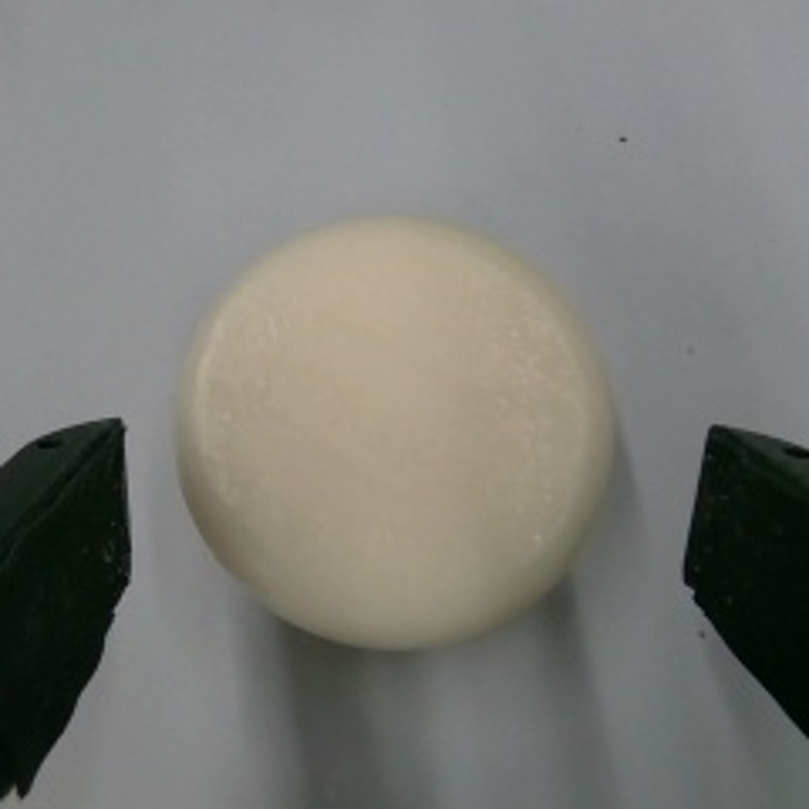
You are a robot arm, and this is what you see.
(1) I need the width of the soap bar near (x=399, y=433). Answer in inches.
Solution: Probably around 2.4 inches.
